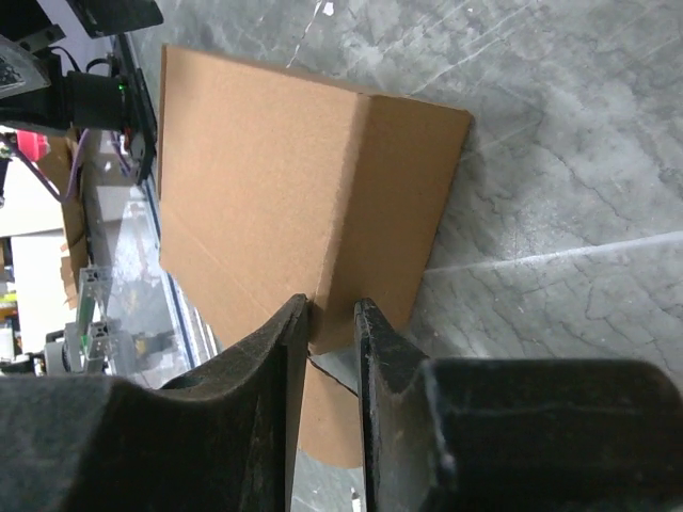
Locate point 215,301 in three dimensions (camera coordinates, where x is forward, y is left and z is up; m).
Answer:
(0.215, 0.069, -0.025)

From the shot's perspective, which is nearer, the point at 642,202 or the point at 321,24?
the point at 642,202

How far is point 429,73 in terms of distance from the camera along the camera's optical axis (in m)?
0.163

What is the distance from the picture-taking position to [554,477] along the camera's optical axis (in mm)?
31

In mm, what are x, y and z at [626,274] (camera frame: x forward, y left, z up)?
(116, -77, -6)

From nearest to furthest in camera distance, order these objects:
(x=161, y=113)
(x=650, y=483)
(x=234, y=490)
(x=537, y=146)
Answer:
(x=650, y=483)
(x=234, y=490)
(x=537, y=146)
(x=161, y=113)

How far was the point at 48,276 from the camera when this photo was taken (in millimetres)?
2565

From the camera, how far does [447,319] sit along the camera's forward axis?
6.49 inches

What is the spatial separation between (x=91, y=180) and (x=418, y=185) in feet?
2.719

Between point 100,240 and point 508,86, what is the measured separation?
2.657 feet

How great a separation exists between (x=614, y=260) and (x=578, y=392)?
0.101 m

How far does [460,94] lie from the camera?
6.03 inches

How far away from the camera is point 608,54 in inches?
4.54

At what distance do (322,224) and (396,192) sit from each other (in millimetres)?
27

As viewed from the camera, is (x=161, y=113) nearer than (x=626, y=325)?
No

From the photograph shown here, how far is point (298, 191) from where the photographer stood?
0.478ft

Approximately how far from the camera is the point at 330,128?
0.129 meters

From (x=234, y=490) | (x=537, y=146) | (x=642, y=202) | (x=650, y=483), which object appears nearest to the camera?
(x=650, y=483)

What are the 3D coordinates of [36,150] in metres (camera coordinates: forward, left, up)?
(0.756, 0.570, 0.186)

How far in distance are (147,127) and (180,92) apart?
28.7 centimetres

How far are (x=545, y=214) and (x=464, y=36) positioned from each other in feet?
0.234

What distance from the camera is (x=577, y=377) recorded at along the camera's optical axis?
36 mm

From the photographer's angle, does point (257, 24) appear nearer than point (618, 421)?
No
